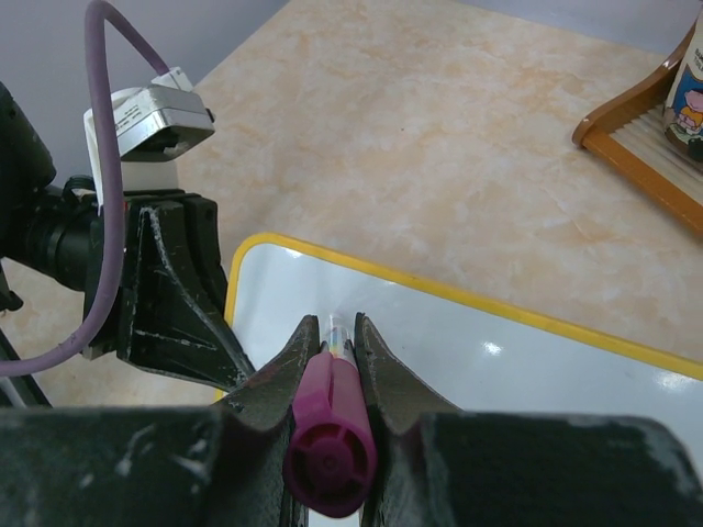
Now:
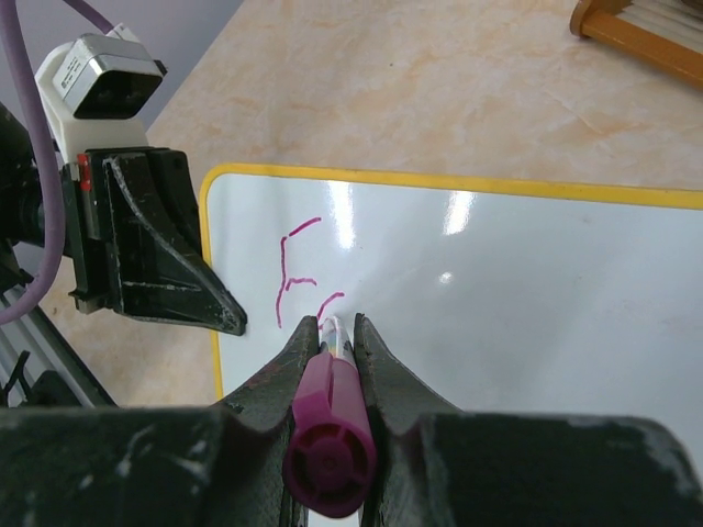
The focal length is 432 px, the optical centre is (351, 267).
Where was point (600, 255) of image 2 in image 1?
[629, 401]
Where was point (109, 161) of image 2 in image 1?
[148, 211]
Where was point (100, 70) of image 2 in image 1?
[162, 124]
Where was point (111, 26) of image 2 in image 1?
[167, 69]
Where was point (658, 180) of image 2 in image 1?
[634, 292]
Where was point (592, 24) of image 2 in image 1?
[592, 140]
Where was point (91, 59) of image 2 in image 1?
[154, 112]
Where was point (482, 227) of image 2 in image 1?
[525, 354]
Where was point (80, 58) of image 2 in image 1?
[142, 108]
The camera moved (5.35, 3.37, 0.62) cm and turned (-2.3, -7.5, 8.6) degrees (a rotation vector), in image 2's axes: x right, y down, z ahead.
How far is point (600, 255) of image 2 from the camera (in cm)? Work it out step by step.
Same point in image 1: (629, 401)
Lens distortion: small
Without the rotation = (629, 401) rotated by (2.3, 7.5, -8.6) degrees = (731, 344)
Parallax in x = 731 − 600 = 131 px
Pixels from centre = 731 − 351 = 380 px
Depth = (focal length × move right − pixels from centre × move ahead) ÷ parallax = (432 × 5.35 − 380 × 0.62) ÷ 131 = (2311.2 − 235.6) ÷ 131 = 2075.6 ÷ 131 = 15.8 cm
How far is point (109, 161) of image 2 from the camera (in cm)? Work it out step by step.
Same point in image 1: (148, 211)
Lens distortion: small
Without the rotation = (148, 211) rotated by (2.3, 7.5, -8.6) degrees = (206, 222)
Parallax in x = 206 − 109 = 97 px
Pixels from centre = 206 − 351 = -145 px
Depth = (focal length × move right − pixels from centre × move ahead) ÷ parallax = (432 × 5.35 − (-145) × 0.62) ÷ 97 = (2311.2 − (-89.9)) ÷ 97 = 2401.1 ÷ 97 = 24.8 cm
